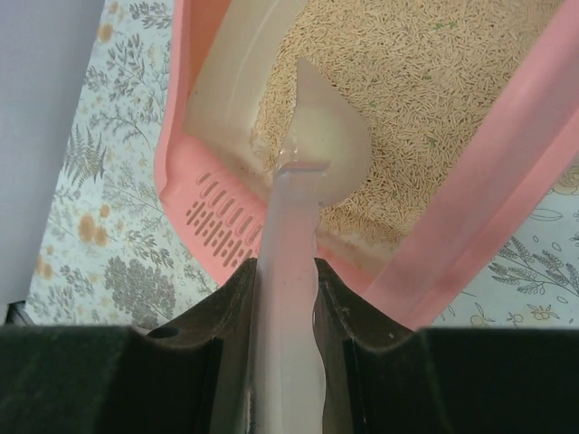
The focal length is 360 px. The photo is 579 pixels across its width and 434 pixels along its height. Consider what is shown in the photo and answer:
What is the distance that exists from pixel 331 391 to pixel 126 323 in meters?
0.488

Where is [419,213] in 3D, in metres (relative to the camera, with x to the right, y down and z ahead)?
(0.105, -0.006, 0.287)

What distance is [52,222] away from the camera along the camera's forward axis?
609 millimetres

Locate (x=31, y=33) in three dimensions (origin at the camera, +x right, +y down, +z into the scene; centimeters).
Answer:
(-38.3, -27.7, 52.1)

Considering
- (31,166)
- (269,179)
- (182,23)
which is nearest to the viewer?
(182,23)

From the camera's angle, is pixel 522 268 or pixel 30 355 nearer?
pixel 30 355

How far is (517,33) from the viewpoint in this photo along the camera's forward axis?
0.256 m

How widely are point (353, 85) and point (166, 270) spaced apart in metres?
0.317

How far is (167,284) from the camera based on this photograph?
17.78 inches

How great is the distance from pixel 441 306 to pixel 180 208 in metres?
0.219

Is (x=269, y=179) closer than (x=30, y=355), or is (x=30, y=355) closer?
(x=30, y=355)

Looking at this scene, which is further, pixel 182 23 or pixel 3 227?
pixel 3 227

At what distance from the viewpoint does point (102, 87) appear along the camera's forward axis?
0.539 meters

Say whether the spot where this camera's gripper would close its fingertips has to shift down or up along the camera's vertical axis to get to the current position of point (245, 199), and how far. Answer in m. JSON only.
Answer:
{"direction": "up", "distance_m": 0.037}

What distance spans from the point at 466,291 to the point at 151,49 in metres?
0.482

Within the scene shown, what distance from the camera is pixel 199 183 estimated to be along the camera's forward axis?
0.304 m

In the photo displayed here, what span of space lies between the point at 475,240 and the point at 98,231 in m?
0.521

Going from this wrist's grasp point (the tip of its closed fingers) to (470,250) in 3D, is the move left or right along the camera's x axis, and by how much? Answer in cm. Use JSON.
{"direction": "right", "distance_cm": 10.2}

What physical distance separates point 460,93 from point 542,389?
286 millimetres

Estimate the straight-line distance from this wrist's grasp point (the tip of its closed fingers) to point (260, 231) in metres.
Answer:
0.127

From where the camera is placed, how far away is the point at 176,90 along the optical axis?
28.5 centimetres

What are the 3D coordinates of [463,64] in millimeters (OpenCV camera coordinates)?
(133, -120, 270)

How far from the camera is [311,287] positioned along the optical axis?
126 millimetres

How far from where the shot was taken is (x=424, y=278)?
193 mm

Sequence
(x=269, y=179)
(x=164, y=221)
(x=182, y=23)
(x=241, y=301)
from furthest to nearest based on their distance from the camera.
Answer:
(x=164, y=221)
(x=269, y=179)
(x=182, y=23)
(x=241, y=301)

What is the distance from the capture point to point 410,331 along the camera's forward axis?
3.00 inches

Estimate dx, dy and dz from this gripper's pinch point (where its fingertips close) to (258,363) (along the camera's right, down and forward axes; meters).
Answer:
(-0.008, 0.023, -0.044)
